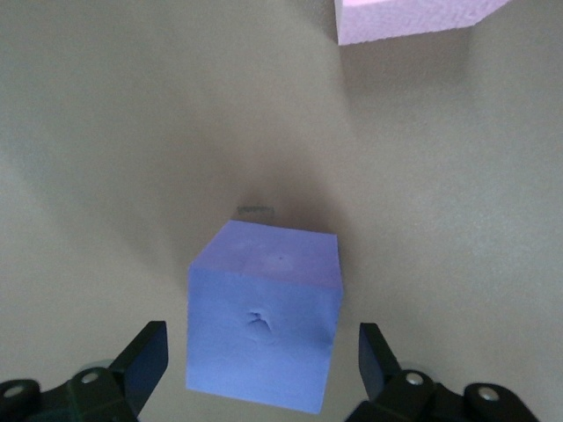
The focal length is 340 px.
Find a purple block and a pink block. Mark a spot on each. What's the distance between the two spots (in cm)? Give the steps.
Purple block: at (265, 292), depth ≈ 12.5 cm
Pink block: at (364, 21), depth ≈ 12.1 cm
Difference in the image plane ≈ 10.4 cm
Depth difference = 12.5 - 12.1 = 0.4 cm
Total distance = √(difference in the image plane² + depth difference²) = √(10.4² + 0.4²) = 10.4 cm
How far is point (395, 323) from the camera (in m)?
0.19
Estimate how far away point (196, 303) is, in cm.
12.8
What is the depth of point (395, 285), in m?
0.19
